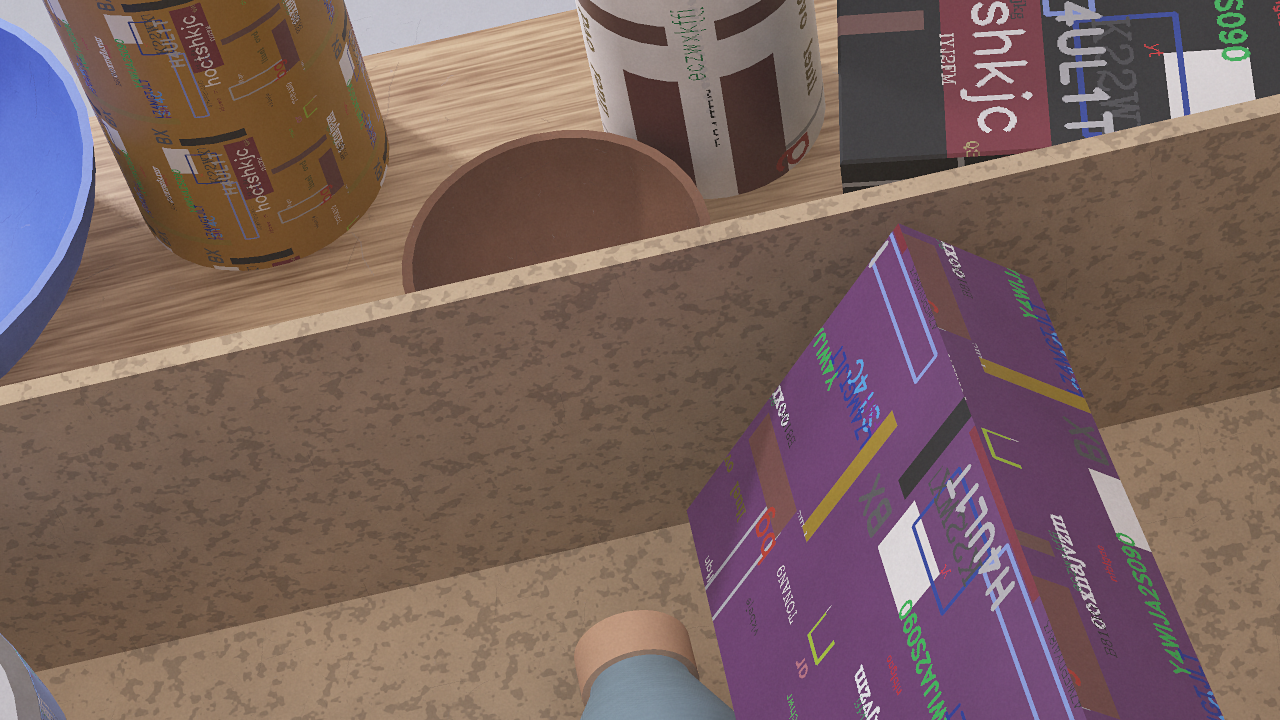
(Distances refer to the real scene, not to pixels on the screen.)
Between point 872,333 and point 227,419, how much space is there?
162 millimetres

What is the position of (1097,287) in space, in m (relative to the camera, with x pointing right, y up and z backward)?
(0.115, 0.018, -0.649)

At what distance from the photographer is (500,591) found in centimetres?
69.6

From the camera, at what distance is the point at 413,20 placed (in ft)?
5.819

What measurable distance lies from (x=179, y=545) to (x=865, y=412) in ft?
0.653

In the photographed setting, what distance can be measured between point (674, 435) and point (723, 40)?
11.5cm

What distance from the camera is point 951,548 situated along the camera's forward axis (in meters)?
0.518

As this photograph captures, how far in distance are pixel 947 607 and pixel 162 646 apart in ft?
0.882

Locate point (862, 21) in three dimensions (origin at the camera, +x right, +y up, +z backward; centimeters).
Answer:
(5.8, 8.8, -67.3)

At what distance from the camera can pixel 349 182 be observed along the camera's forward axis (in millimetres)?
762

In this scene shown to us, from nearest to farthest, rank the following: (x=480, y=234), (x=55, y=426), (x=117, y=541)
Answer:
1. (x=55, y=426)
2. (x=117, y=541)
3. (x=480, y=234)

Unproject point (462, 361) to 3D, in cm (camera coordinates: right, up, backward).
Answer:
(-4.3, 0.0, -62.5)

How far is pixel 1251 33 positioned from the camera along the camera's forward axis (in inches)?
25.71

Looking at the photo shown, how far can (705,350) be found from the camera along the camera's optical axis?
64.0cm

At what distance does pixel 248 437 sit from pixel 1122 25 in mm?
245

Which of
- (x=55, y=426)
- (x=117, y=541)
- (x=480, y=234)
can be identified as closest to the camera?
(x=55, y=426)

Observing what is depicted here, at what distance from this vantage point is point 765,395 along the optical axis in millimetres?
660

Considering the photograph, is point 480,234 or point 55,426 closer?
point 55,426

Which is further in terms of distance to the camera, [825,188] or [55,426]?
[825,188]

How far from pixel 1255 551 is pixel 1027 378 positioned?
5.85 inches

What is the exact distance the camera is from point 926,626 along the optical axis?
1.696 ft

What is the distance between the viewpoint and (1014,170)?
607mm
